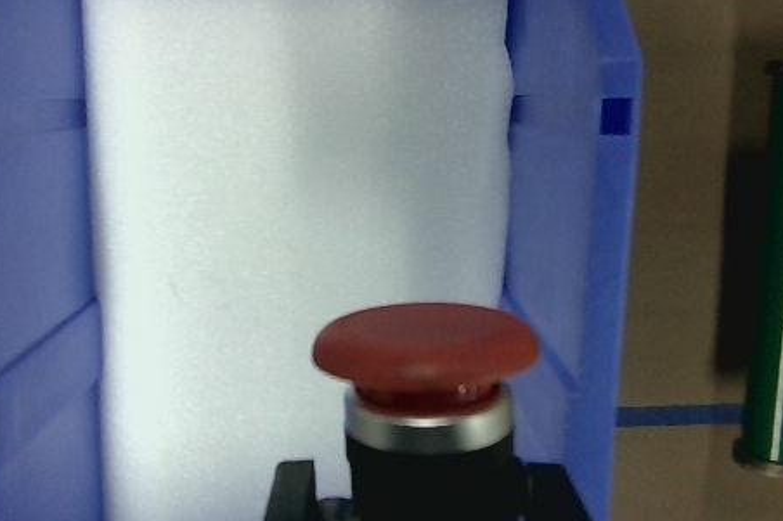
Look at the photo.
What size is the red button at 420,359 along its longest edge? Answer in a sentence.
My estimate is 4.4 cm.
From this vantage point, how far off is the white foam at 300,160? Answer in a sentence.
I'd estimate 30.8 cm.
What's the depth to the red button at 420,359? Tell me briefly.
Looks like 15.1 cm.
Based on this photo, what's the distance between the red button at 420,359 and the white foam at 300,160? Tell me briefly.
About 16.8 cm.
